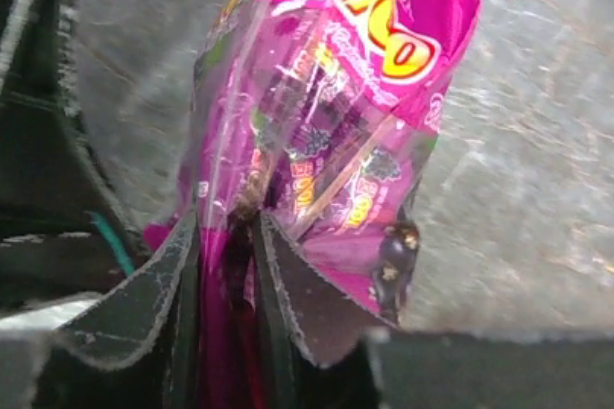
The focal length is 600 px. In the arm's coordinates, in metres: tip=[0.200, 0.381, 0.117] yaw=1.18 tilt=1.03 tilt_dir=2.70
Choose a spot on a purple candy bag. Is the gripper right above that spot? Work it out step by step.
Purple candy bag: at (336, 49)
Where the gripper would land: (229, 225)
Error right in the picture ~ 0.028 m
Error up in the picture ~ 0.045 m
Picture right, in the arm's axes = (cos(yaw), sin(yaw)) = (cos(1.18), sin(1.18)) = (0.381, 0.925)
Picture up, in the arm's axes = (-sin(yaw), cos(yaw)) = (-0.925, 0.381)
Move = error right * picture right + error up * picture up = 0.028 * (0.381, 0.925) + 0.045 * (-0.925, 0.381) = (-0.031, 0.043) m
New position = tip + move = (0.200, 0.381) + (-0.031, 0.043) = (0.169, 0.424) m
Length of the move = sqrt((-0.031)**2 + 0.043**2) = 0.053 m
Lined up (within 0.02 m)? 0.053 >= 0.02, so no
